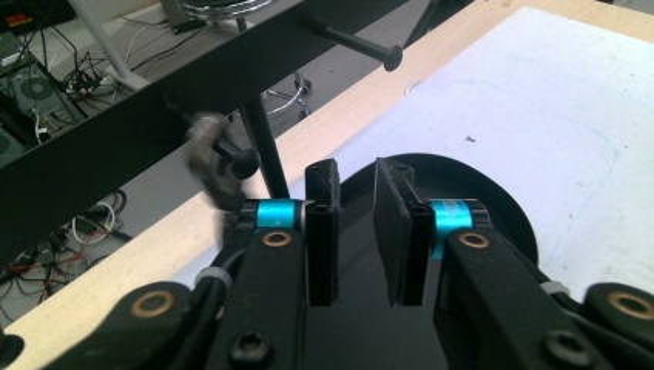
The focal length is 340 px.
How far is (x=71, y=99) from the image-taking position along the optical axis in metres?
1.24

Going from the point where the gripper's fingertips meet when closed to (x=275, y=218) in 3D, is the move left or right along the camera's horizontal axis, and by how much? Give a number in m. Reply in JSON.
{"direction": "left", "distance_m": 0.023}

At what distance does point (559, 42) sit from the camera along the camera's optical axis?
426 mm

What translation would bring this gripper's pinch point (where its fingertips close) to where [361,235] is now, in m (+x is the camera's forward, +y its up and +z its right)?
(0.166, -0.034, 0.019)

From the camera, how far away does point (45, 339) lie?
259 millimetres

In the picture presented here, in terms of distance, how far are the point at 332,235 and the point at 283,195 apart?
0.13 m

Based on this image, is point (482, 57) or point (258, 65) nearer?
point (258, 65)

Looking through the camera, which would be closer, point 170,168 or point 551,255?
point 551,255

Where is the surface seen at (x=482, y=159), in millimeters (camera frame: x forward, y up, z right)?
(322, 25, 149)

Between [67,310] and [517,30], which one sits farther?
[517,30]

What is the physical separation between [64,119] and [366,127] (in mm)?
1332

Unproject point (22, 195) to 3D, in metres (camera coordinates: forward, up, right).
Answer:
(0.092, -0.003, -0.084)

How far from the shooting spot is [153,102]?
0.11 m

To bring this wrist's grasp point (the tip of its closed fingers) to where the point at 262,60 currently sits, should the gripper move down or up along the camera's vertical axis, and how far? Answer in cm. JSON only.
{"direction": "up", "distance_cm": 5.6}

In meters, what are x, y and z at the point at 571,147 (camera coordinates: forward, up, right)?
(0.322, 0.037, 0.237)

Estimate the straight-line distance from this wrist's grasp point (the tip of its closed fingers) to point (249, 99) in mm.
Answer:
62

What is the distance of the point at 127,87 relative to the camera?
1495 mm

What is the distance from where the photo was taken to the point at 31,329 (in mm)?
268

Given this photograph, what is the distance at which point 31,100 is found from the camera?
1139mm

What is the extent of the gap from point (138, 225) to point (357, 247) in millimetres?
1090

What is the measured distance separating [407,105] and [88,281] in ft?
1.17

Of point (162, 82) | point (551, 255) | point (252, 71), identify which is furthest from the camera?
point (551, 255)

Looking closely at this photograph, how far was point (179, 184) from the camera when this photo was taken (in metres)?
1.23

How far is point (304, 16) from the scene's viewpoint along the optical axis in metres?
0.14

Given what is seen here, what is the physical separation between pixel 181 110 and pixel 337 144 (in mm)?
254

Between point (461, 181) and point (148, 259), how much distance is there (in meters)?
0.29

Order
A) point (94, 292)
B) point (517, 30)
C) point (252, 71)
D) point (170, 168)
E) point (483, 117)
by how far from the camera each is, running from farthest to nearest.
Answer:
point (170, 168)
point (517, 30)
point (483, 117)
point (94, 292)
point (252, 71)
